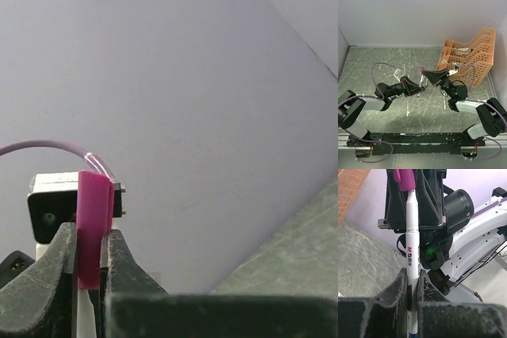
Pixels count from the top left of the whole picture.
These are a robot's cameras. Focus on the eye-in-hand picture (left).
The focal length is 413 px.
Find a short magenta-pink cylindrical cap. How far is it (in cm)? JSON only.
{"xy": [93, 218], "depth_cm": 14.3}
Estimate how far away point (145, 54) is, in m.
0.771
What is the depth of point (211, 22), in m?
0.777
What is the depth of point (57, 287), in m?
0.093
